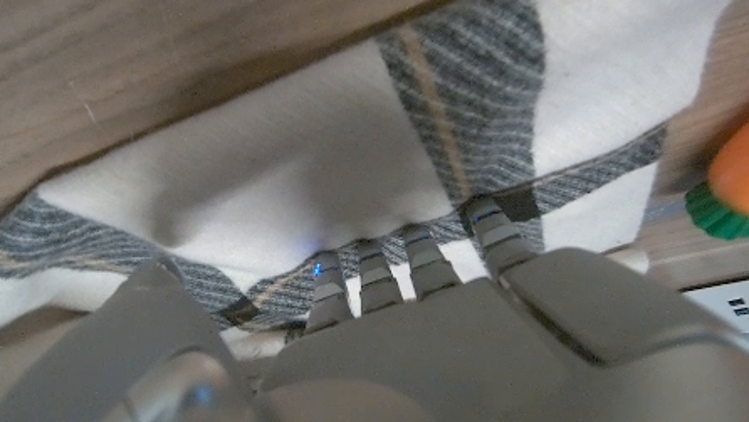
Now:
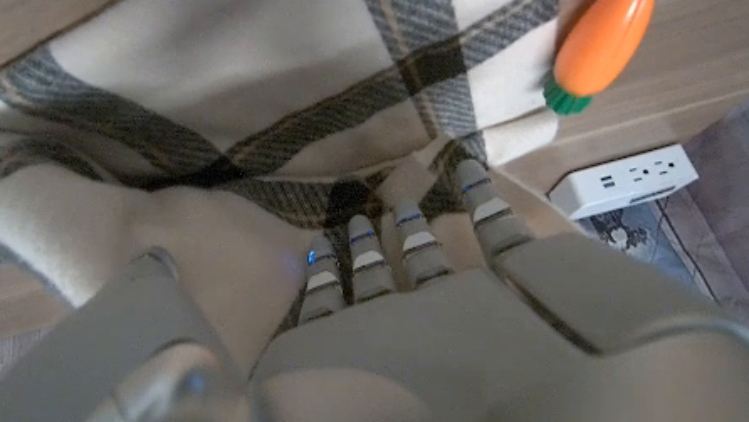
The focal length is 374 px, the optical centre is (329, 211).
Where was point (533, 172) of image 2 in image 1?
hidden
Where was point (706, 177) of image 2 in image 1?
out of view
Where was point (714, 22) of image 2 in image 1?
out of view
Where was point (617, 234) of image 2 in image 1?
out of view
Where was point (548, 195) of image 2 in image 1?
hidden
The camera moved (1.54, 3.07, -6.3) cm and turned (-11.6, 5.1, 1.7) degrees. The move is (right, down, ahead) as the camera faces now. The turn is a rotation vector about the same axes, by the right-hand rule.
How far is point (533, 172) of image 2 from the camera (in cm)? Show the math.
Same point in image 1: hidden, so can't triangulate
Estimated depth ≈ 46.1 cm
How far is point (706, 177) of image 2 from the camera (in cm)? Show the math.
Same point in image 1: out of view, so can't triangulate
Estimated depth ≈ 49.3 cm
